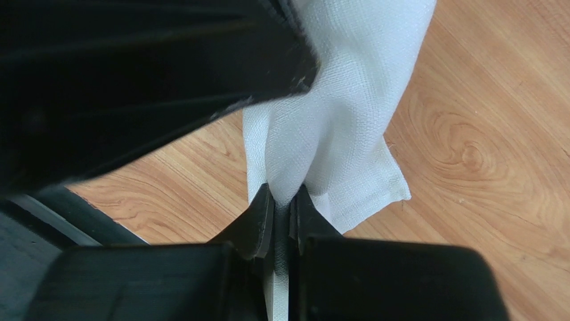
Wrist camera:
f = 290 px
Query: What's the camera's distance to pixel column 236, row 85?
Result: Estimated at 2.7 inches.
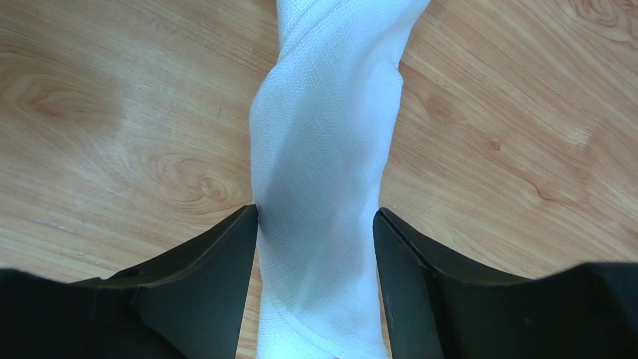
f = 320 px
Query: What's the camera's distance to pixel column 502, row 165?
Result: Estimated at 8.3 inches.
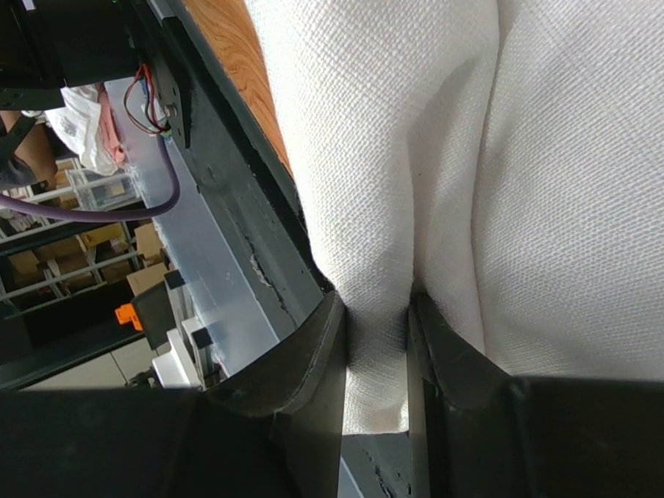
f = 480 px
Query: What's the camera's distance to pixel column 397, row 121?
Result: Estimated at 4.1 inches.
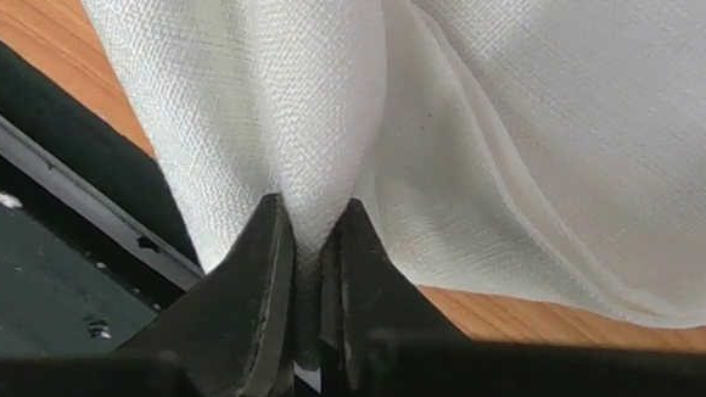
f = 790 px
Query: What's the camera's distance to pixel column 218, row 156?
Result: Estimated at 5.2 inches.
